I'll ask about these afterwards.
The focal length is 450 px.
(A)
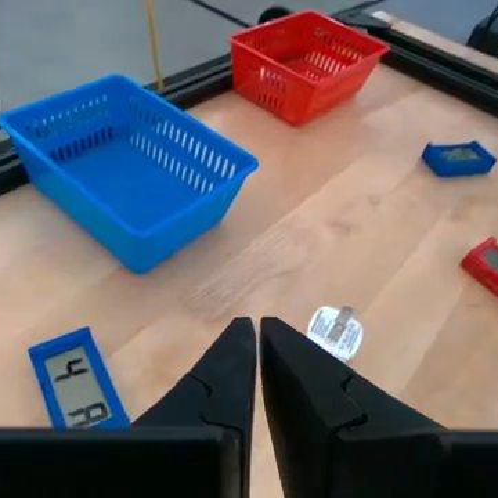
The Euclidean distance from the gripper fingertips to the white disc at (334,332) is 15.7cm.
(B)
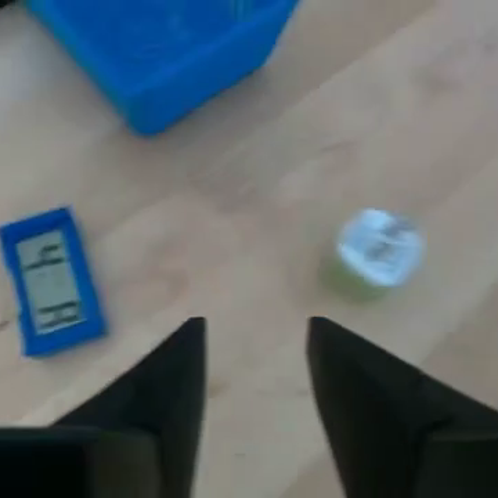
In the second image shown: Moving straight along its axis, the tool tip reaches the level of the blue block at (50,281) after 9.3cm.
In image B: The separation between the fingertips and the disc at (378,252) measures 9.7cm.
